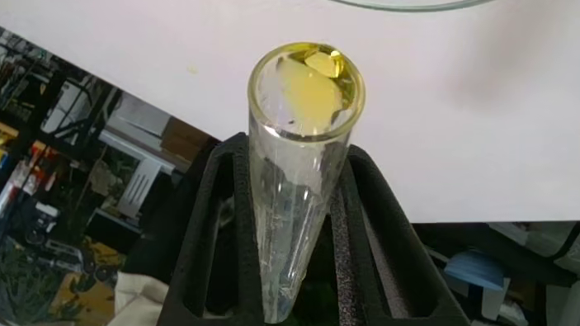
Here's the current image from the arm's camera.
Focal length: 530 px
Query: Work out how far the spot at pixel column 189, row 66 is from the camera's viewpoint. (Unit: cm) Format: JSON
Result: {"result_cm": 34.3}
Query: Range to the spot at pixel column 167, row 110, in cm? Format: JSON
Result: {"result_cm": 48.1}
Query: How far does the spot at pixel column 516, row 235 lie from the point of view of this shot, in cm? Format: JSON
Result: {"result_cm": 220.9}
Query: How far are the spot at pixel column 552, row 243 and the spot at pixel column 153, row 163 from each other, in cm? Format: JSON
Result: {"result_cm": 193.2}
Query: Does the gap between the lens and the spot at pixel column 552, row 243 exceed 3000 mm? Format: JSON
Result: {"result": false}
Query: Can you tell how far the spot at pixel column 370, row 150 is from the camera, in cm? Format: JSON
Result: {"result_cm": 34.3}
